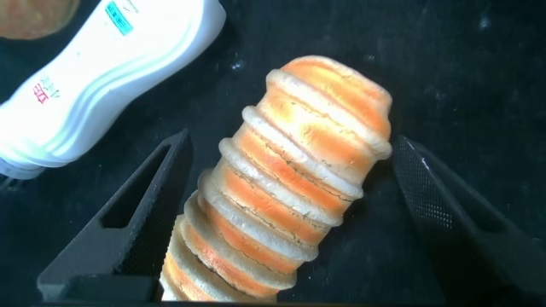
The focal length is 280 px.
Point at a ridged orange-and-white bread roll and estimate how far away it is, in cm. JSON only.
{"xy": [290, 178], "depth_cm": 10.7}
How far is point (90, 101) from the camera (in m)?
0.126
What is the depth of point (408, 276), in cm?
13.4
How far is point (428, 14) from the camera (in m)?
0.126
